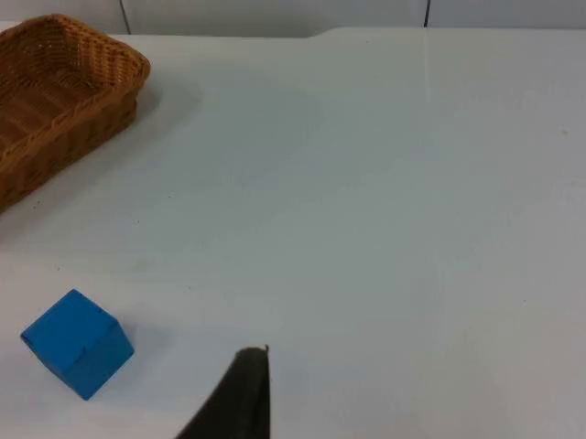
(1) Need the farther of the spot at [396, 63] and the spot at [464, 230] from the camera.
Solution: Given the spot at [396, 63] and the spot at [464, 230], the farther one from the lens is the spot at [396, 63].
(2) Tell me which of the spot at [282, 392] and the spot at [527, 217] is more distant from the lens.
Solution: Of the pair the spot at [282, 392] and the spot at [527, 217], the one farther out is the spot at [527, 217].
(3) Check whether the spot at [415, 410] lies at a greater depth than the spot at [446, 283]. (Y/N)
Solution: N
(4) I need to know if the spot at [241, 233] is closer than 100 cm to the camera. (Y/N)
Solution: Y
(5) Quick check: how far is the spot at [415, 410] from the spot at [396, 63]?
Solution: Between the spot at [415, 410] and the spot at [396, 63], the distance is 43.2 cm.
